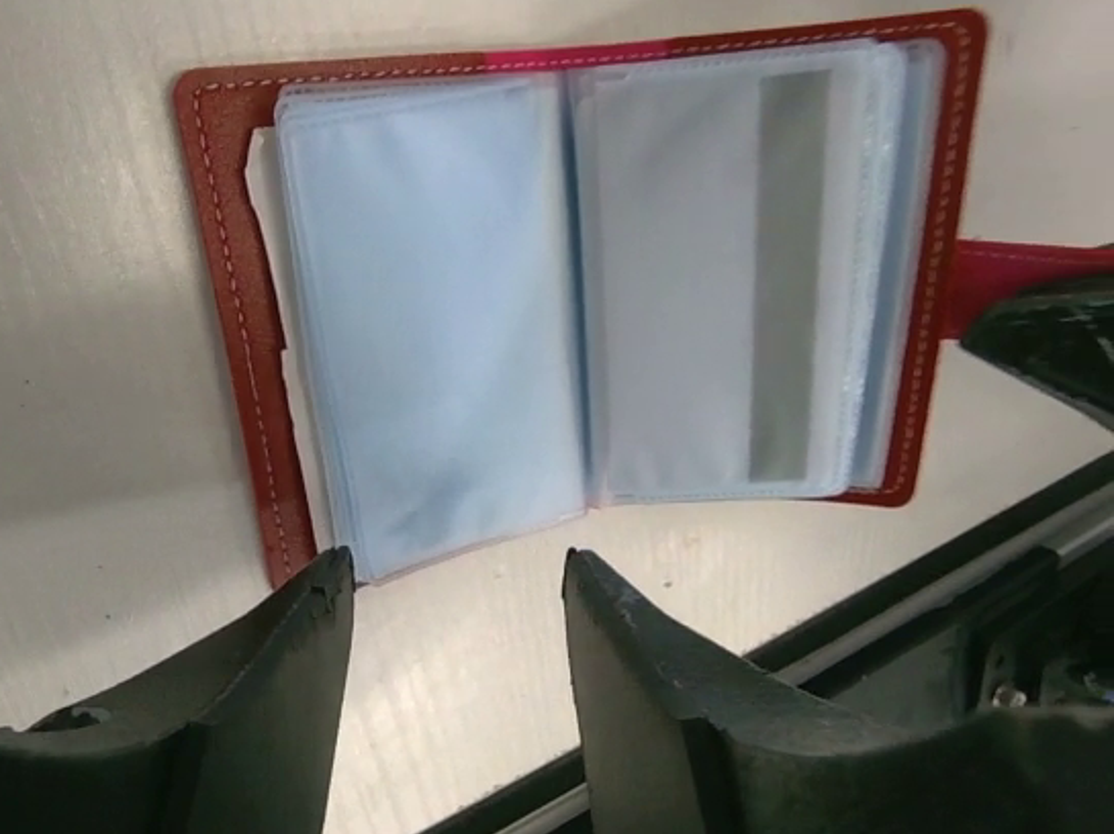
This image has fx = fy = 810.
how wide would u say the wallet near 534,287 is
Reply in plain English.
Answer: 99 mm wide.
So how far away from us is the wallet near 534,287 in this picture? Reply in plain English.
Answer: Roughly 165 mm.
how long is the wallet near 534,287
Reply in plain English.
Answer: About 143 mm, I think.
